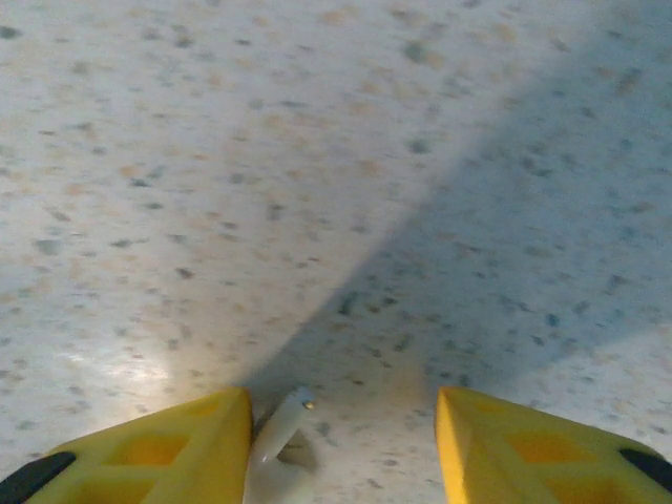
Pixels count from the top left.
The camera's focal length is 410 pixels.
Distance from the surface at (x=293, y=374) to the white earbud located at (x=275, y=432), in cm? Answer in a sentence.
A straight line from the white earbud located at (x=275, y=432) to the surface at (x=293, y=374) would be 1.4 cm long.
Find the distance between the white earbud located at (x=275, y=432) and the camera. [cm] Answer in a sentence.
In camera coordinates, the white earbud located at (x=275, y=432) has a depth of 9.4 cm.
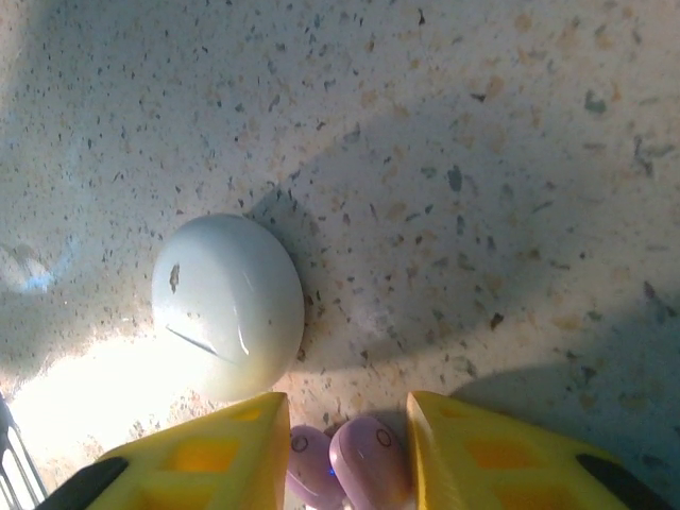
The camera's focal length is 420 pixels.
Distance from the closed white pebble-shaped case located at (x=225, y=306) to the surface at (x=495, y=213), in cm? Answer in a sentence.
A straight line from the surface at (x=495, y=213) to the closed white pebble-shaped case located at (x=225, y=306) would be 6.2 cm long.
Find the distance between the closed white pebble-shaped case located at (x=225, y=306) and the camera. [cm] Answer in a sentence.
In camera coordinates, the closed white pebble-shaped case located at (x=225, y=306) has a depth of 9.6 cm.
